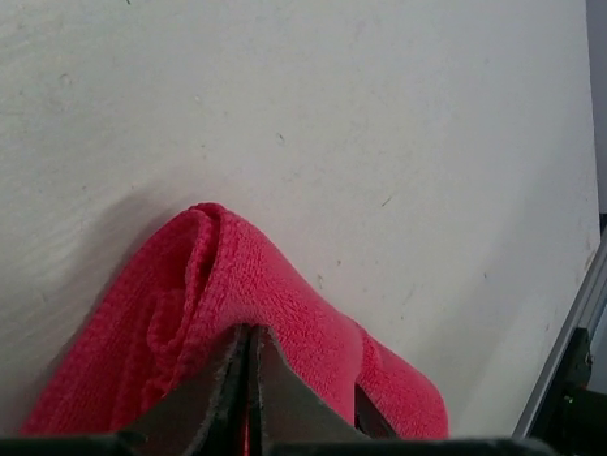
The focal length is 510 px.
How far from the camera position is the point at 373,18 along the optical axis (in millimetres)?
244

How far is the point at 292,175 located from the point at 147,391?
105 millimetres

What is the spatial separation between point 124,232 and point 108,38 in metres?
0.06

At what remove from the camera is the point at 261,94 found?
19.2cm

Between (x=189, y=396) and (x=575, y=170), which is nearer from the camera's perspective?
(x=189, y=396)

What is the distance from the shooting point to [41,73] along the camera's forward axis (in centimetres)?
13.1

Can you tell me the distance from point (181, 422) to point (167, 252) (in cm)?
8.1

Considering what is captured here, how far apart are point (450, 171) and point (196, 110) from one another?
190 millimetres

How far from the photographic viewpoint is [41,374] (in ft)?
0.44

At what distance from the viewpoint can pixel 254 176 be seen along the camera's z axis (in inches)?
7.53

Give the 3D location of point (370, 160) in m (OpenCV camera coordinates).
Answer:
(0.032, -0.032, 0.249)

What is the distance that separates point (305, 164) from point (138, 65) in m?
0.08

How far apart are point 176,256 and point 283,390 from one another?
0.07 m

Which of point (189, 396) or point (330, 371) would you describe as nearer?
point (189, 396)

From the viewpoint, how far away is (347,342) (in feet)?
0.55

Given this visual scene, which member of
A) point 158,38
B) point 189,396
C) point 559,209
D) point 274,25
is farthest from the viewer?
point 559,209

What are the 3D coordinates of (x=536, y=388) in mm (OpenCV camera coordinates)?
(214, 148, 470)

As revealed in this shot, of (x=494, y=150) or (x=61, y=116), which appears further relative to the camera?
(x=494, y=150)

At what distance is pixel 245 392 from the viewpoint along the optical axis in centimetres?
9.8

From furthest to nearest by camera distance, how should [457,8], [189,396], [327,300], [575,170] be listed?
1. [575,170]
2. [457,8]
3. [327,300]
4. [189,396]

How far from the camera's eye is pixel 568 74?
1.586ft

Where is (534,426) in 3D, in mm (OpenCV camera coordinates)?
(207, 178, 455)

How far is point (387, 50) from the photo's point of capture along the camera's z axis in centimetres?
25.4
